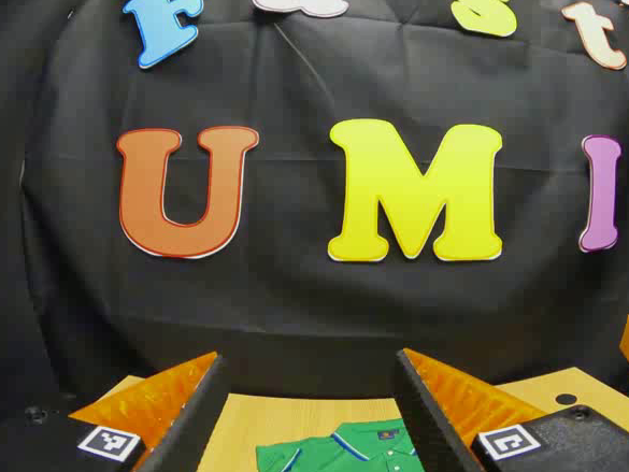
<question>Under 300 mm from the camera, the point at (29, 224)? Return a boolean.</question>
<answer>false</answer>
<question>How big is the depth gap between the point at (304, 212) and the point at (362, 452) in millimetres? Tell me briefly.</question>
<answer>164 mm more distance.</answer>
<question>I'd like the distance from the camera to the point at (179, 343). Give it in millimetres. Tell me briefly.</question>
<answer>Roughly 624 mm from the viewpoint.</answer>
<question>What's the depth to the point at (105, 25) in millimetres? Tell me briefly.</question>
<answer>Roughly 580 mm.</answer>
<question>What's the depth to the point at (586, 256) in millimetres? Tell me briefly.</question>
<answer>Approximately 580 mm.</answer>
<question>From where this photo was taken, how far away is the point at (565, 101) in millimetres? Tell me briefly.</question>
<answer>Maybe 567 mm.</answer>
